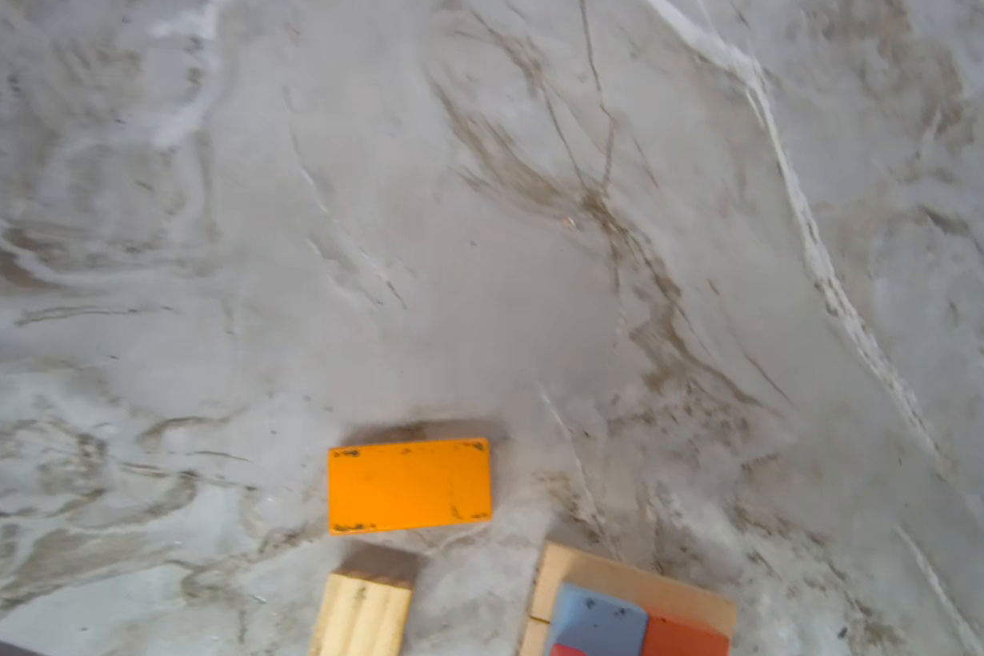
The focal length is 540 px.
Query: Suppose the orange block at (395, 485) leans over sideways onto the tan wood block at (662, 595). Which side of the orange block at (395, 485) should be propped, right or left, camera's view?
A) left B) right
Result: B
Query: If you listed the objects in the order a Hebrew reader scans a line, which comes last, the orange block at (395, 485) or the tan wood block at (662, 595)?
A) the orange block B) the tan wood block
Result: A
